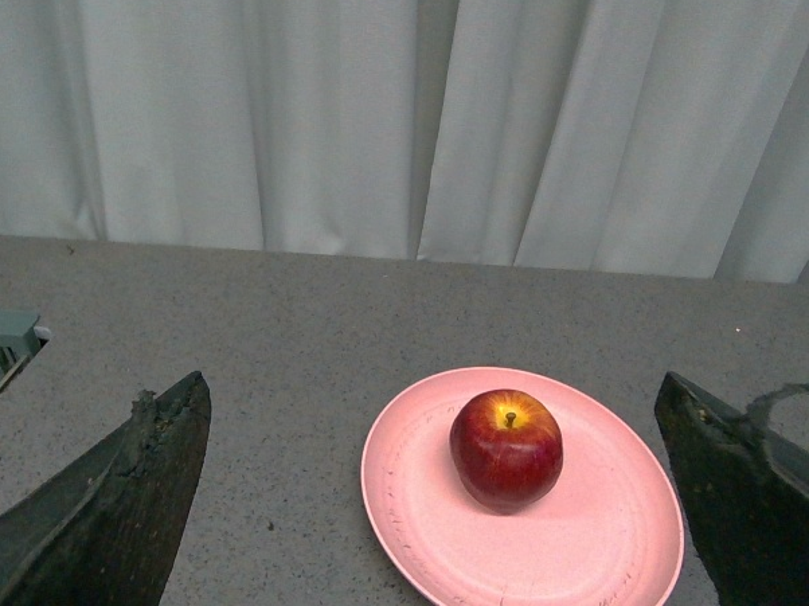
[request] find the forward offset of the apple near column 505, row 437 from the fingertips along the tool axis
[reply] 7.2 in more.
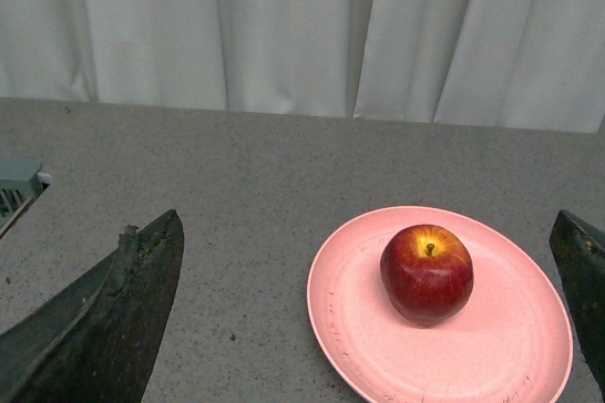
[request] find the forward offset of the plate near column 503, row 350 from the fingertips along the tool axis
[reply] 6.1 in more.
